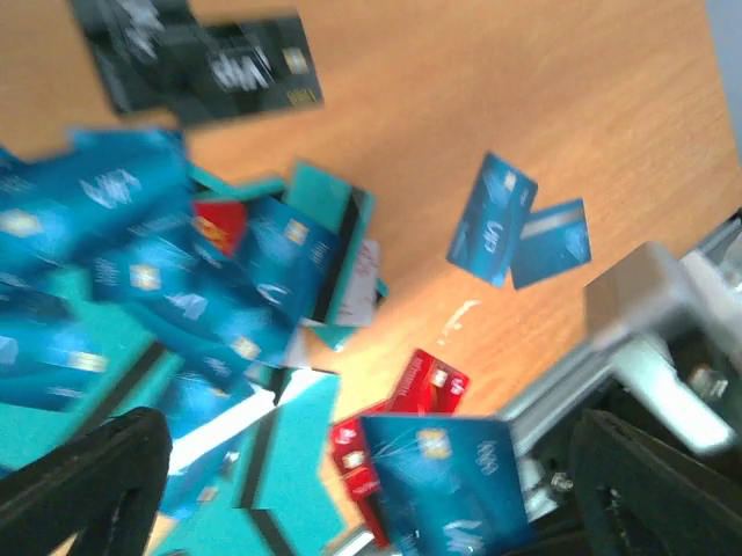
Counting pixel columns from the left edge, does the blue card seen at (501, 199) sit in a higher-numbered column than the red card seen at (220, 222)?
yes
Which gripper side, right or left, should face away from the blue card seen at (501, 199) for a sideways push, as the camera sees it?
left
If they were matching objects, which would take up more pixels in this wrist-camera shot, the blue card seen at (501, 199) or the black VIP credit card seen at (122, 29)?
the black VIP credit card
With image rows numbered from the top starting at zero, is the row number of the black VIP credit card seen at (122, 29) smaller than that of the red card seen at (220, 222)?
yes
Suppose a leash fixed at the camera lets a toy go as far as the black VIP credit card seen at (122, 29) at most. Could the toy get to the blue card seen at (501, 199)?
no
